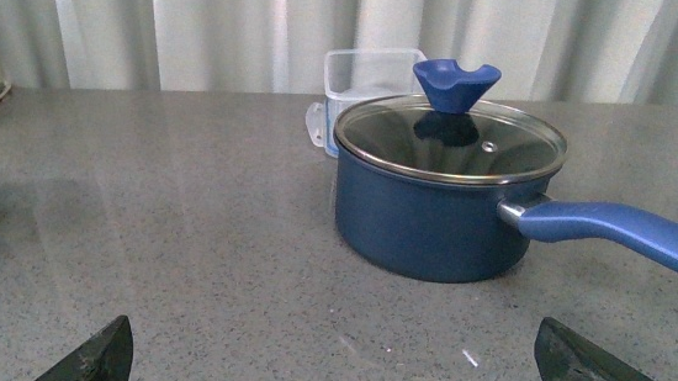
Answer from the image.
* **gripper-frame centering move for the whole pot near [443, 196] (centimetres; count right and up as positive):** [9.5, -7.8]
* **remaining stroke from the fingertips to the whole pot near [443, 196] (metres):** 0.209
